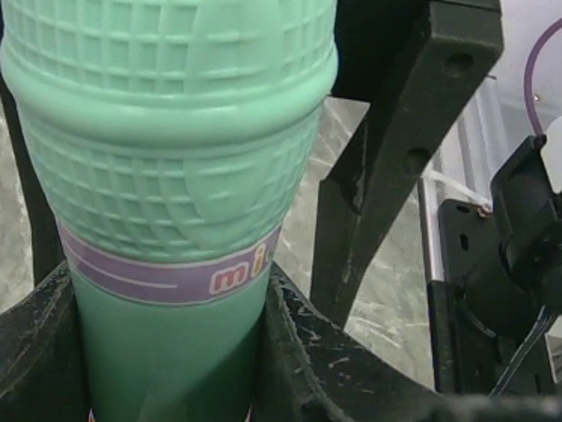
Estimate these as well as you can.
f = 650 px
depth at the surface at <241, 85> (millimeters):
72
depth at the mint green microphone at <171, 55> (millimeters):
68
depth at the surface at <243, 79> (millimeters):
72
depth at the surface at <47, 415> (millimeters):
88
